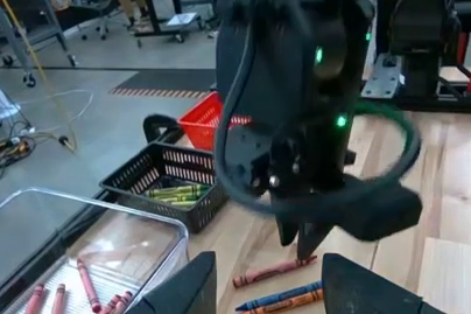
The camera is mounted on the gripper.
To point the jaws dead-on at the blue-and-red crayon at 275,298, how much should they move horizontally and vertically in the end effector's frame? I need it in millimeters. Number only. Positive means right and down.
[27, 154]
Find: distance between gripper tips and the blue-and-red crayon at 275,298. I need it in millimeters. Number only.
264
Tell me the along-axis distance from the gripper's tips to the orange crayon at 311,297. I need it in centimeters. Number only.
21.0
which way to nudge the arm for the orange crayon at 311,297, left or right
right
